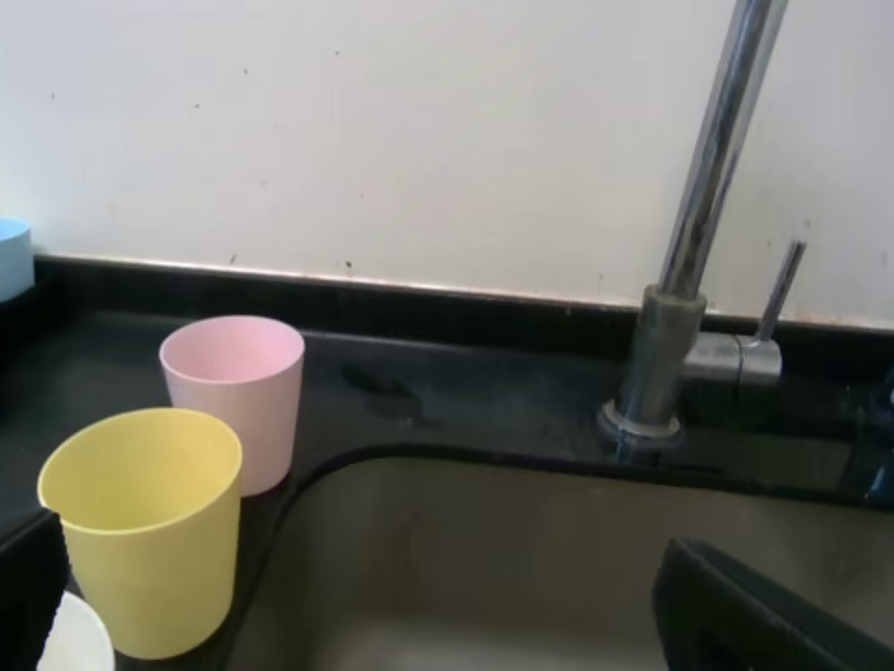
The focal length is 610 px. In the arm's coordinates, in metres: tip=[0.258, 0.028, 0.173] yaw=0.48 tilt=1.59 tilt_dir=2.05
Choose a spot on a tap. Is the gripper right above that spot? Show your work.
Tap: at (675, 355)
Going straight down, the gripper lands: below the image
Offset right in the image ≈ 0.189 m
Offset up in the image ≈ 0.264 m
Image right, in the arm's axes = (cos(yaw), sin(yaw)) = (cos(0.48), sin(0.48)) = (0.887, 0.462)
Image up, in the arm's axes = (-sin(yaw), cos(yaw)) = (-0.462, 0.887)
Move = offset right × image right + offset up × image up = 0.189 × (0.887, 0.462) + 0.264 × (-0.462, 0.887) = (0.046, 0.321) m
Goal = tip + move = (0.258, 0.028) + (0.046, 0.321) = (0.304, 0.349) m
Distance to move = √(0.046² + 0.321²) = 0.324 m
Lined up (within 0.02 m)? 0.324 ≥ 0.02, so no
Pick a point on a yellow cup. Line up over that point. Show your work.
Yellow cup: at (136, 485)
Going straight down, the gripper lands: below the image
Offset right in the image ≈ -0.104 m
Offset up in the image ≈ 0.141 m
Image right, in the arm's axes = (cos(yaw), sin(yaw)) = (cos(0.48), sin(0.48)) = (0.887, 0.462)
Image up, in the arm's axes = (-sin(yaw), cos(yaw)) = (-0.462, 0.887)
Move = offset right × image right + offset up × image up = -0.104 × (0.887, 0.462) + 0.141 × (-0.462, 0.887) = (-0.157, 0.077) m
Goal = tip + move = (0.258, 0.028) + (-0.157, 0.077) = (0.101, 0.105) m
Distance to move = √((-0.157)² + 0.077²) = 0.175 m
Lined up before the move (within 0.02 m)? 0.175 ≥ 0.02, so no
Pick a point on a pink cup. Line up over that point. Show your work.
Pink cup: at (233, 356)
Going straight down, the gripper lands: below the image
Offset right in the image ≈ -0.079 m
Offset up in the image ≈ 0.242 m
Image right, in the arm's axes = (cos(yaw), sin(yaw)) = (cos(0.48), sin(0.48)) = (0.887, 0.462)
Image up, in the arm's axes = (-sin(yaw), cos(yaw)) = (-0.462, 0.887)
Move = offset right × image right + offset up × image up = -0.079 × (0.887, 0.462) + 0.242 × (-0.462, 0.887) = (-0.182, 0.178) m
Goal = tip + move = (0.258, 0.028) + (-0.182, 0.178) = (0.076, 0.206) m
Distance to move = √((-0.182)² + 0.178²) = 0.255 m
Lined up before the move (within 0.02 m)? 0.255 ≥ 0.02, so no
